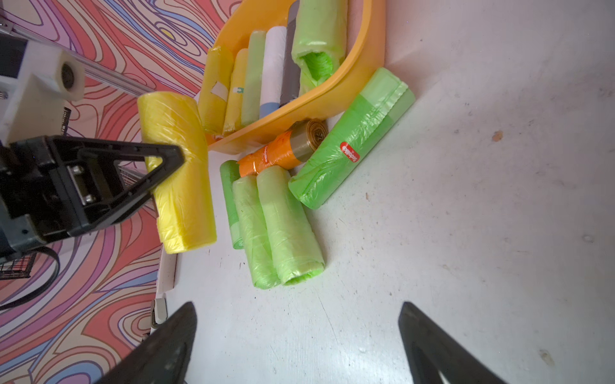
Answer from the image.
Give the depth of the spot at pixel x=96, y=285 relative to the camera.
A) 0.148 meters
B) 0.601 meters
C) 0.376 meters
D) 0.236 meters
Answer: B)
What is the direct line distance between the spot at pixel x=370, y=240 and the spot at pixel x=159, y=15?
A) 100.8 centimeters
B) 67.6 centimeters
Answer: B)
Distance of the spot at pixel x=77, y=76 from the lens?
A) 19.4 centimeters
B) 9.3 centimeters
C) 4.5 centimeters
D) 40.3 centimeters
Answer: A)
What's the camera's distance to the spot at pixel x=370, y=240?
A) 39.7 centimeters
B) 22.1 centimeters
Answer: B)
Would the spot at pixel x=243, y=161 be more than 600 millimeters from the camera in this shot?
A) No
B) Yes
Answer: A)
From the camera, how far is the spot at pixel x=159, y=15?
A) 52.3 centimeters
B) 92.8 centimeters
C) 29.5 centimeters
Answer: A)
